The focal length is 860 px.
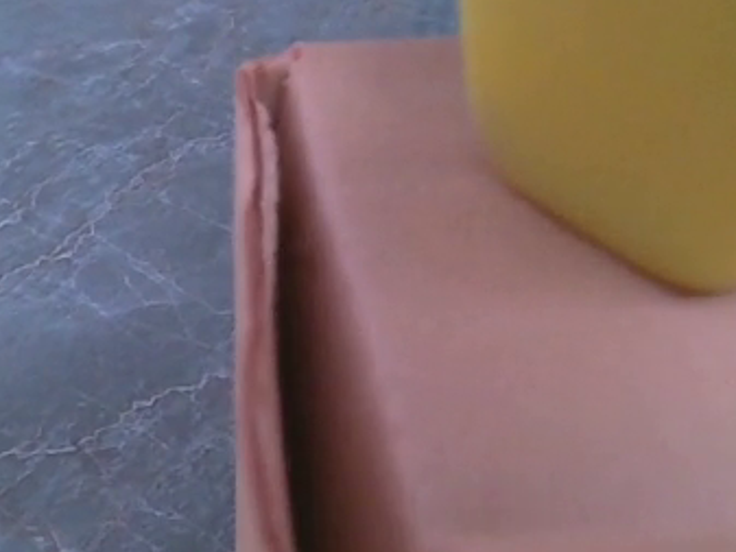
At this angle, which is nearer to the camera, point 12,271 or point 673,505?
point 673,505

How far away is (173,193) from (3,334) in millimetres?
62

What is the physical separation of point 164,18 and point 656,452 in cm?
26.2

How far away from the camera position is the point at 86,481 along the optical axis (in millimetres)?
144

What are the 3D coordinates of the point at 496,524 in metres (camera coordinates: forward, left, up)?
(0.061, -0.009, -0.017)

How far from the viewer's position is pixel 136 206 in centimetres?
20.7

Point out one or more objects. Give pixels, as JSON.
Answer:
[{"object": "pink box", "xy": [586, 376]}]

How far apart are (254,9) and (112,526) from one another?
215mm

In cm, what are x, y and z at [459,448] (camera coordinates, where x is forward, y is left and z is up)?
(6.5, -0.7, -1.3)

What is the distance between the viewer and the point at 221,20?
294 millimetres

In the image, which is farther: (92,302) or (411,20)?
(411,20)

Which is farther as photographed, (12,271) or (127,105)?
(127,105)

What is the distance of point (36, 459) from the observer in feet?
0.477

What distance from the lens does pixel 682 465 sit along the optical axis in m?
0.066

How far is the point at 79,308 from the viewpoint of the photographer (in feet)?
0.580

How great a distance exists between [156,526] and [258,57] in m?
0.176

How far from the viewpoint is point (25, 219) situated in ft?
0.648

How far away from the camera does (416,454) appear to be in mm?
65
